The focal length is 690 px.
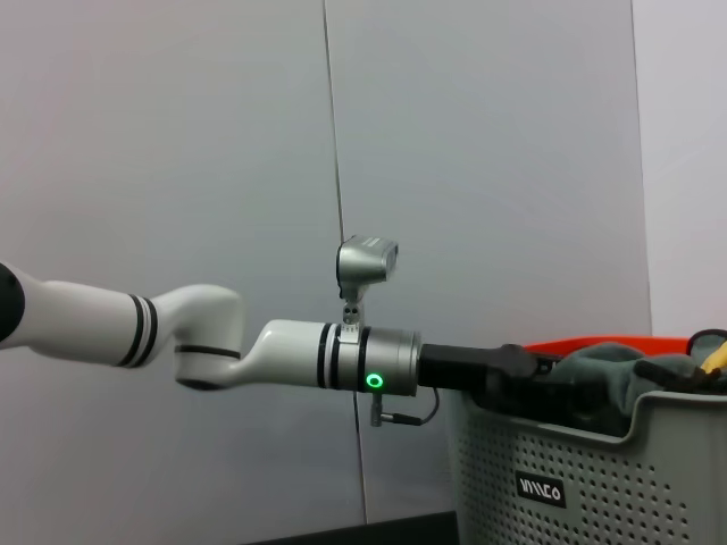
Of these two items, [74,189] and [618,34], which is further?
[618,34]

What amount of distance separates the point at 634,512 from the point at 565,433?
0.071 metres

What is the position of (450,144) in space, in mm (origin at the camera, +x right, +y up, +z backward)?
(92, 151, -800)

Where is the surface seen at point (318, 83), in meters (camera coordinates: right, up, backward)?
(-0.057, 0.209, -0.756)

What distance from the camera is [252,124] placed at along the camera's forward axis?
0.735 metres

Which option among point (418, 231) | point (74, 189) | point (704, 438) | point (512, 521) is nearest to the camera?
point (704, 438)

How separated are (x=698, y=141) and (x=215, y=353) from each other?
579 millimetres

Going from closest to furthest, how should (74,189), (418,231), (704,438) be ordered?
(704,438) < (74,189) < (418,231)

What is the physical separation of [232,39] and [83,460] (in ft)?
1.501

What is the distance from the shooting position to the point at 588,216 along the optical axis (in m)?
0.854

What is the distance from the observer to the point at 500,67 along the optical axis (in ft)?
2.688

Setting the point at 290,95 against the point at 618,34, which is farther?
the point at 618,34

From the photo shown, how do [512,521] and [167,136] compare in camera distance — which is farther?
[167,136]

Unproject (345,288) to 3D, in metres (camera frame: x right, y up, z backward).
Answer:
(-0.021, -0.012, -0.575)

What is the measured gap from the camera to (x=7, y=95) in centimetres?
66.9

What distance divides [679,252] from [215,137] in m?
0.551

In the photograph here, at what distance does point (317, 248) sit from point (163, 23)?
0.915ft

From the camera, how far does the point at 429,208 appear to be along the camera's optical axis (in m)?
0.793

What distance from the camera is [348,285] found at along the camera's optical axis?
22.44 inches

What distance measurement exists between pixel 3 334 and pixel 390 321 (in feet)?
1.391

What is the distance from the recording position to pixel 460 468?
2.152 feet

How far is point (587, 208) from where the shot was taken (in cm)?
85.4

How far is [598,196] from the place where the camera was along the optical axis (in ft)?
2.815
